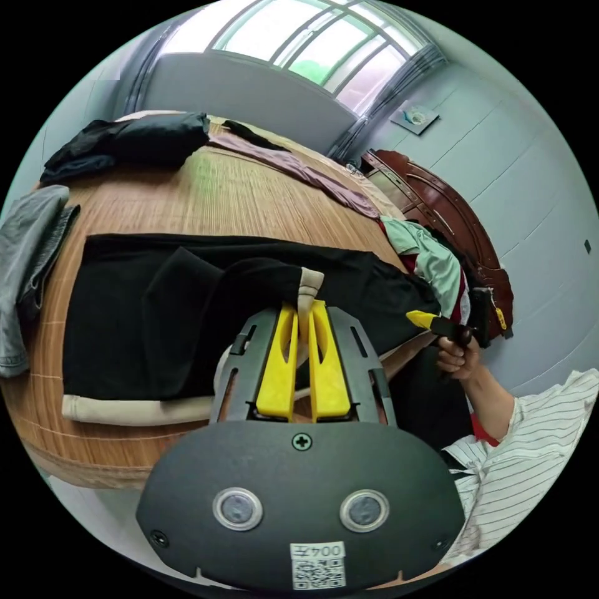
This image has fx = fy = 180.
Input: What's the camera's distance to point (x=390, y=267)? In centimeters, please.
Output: It's 63.7 cm away.
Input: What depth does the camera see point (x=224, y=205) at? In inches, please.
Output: Approximately 14.2 in.
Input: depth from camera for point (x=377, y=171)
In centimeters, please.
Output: Close to 169.9 cm.
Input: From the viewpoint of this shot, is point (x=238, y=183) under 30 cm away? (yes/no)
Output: No
